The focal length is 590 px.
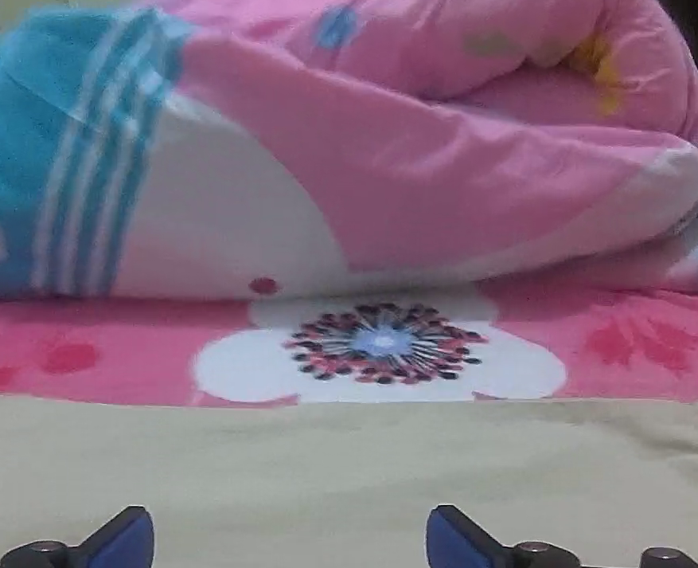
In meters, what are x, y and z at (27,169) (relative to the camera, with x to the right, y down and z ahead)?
(-0.264, -0.105, 0.442)

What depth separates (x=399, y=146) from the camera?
41.6cm

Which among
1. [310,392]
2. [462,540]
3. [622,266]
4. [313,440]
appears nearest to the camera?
[462,540]

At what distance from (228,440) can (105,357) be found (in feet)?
0.59

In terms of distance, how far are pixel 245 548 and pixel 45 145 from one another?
37.4 centimetres

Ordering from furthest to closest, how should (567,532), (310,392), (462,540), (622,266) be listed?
(622,266) > (310,392) > (567,532) > (462,540)

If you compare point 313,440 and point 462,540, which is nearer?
point 462,540

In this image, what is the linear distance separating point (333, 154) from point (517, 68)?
292mm

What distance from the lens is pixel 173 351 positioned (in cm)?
42.4

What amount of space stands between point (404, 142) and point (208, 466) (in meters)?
0.26

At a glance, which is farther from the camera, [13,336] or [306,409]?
[13,336]

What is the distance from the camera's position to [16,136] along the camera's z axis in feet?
1.46

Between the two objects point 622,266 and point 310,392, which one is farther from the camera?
point 622,266

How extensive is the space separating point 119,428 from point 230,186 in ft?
0.66

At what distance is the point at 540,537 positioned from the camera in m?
0.22

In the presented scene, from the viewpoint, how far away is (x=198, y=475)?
26.1 cm

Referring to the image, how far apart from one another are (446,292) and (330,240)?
0.12 m

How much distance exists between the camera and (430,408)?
31.4cm

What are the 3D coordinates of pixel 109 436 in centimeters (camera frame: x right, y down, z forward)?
(-12.8, 7.9, 29.2)

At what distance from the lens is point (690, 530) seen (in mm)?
216

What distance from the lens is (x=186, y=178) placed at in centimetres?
42.7

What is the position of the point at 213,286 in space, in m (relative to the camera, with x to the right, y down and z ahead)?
(-0.109, 0.001, 0.476)

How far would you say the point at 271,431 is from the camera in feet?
0.97
